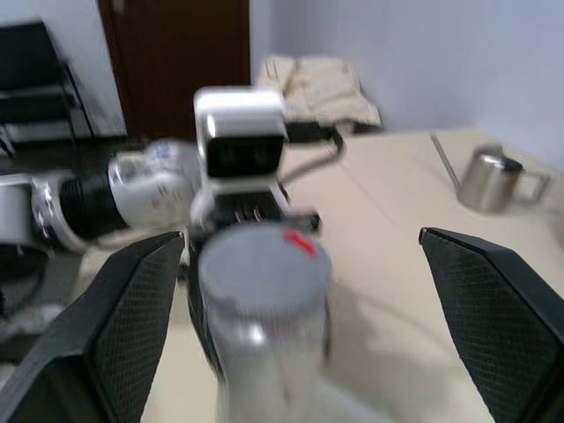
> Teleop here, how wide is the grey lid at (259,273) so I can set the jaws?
0.046m
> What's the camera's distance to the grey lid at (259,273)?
0.119m
